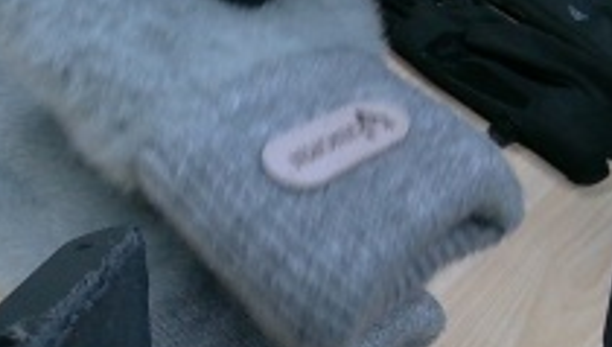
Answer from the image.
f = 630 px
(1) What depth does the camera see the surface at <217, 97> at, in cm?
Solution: ~14.4 cm.
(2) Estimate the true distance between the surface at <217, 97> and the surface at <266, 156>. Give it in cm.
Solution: ~2.1 cm.
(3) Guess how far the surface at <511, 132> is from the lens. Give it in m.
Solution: ~0.303 m.
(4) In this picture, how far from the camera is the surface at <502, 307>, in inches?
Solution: ~8.9 in.
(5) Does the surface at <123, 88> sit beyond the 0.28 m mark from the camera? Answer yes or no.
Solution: No.
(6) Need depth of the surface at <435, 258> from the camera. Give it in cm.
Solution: ~13.7 cm.
